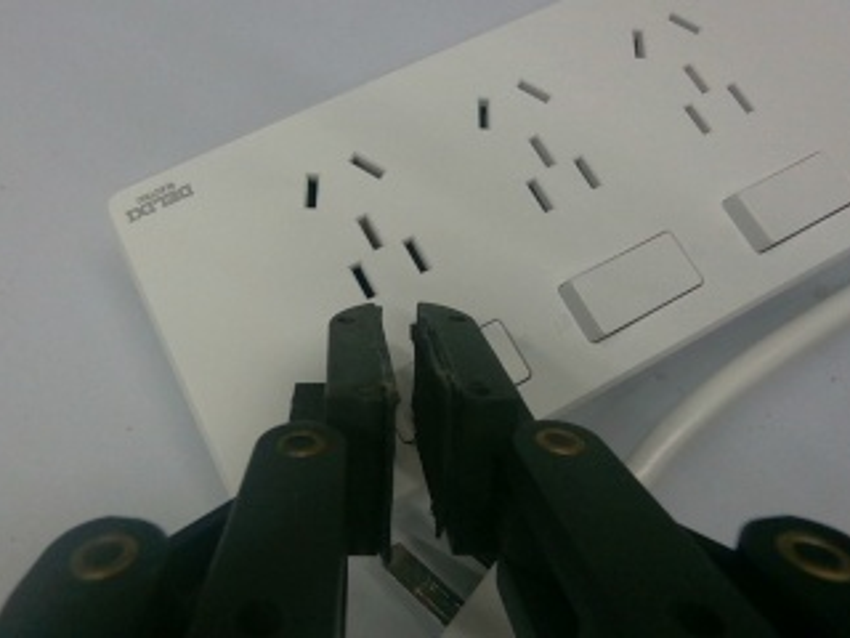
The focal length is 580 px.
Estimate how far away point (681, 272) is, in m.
0.12
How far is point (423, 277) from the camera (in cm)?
12.1
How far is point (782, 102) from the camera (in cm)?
13.4
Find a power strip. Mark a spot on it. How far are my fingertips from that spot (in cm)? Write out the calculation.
Where the fingertips would meet: at (392, 352), depth ~ 11.2 cm
Power strip: at (604, 174), depth ~ 12.8 cm
Ahead = object depth - fingertip depth = 12.8 - 11.2 = 1.6 cm
Right of the fingertips ~ 4.8 cm
Down from the fingertips ~ -3.9 cm
Straight-line distance = sqrt(ahead**2 + right**2 + down**2) = sqrt(1.6**2 + 4.8**2 + (-3.9)**2) = 6.4 cm
